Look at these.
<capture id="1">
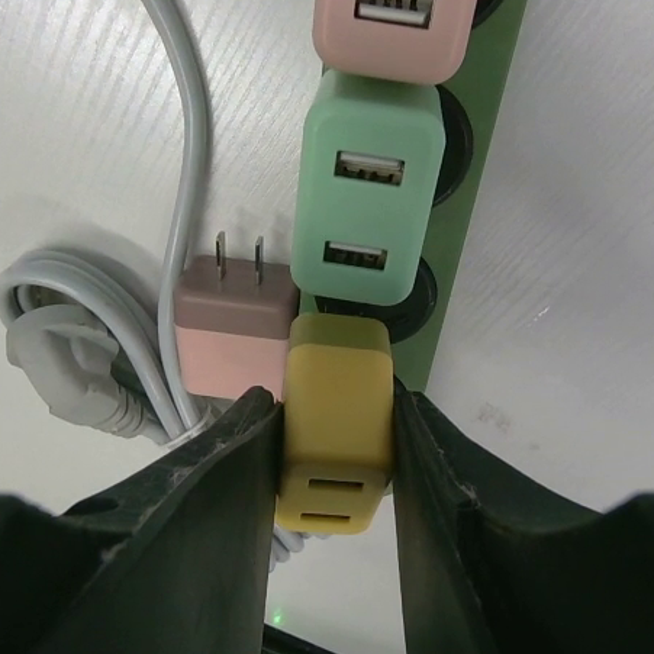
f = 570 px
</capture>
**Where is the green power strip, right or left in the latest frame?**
Right.

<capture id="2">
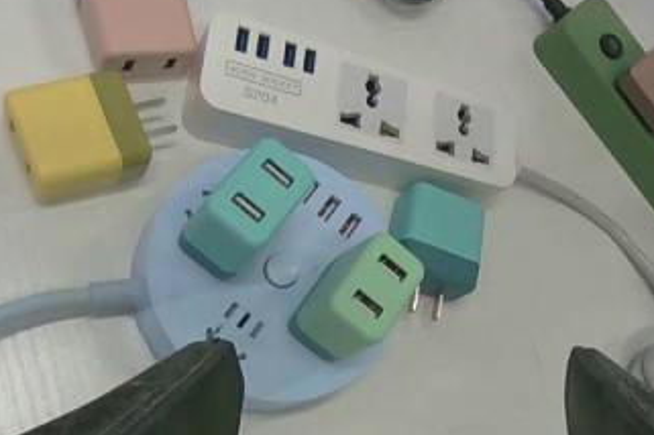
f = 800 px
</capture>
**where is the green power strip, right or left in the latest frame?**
Right.

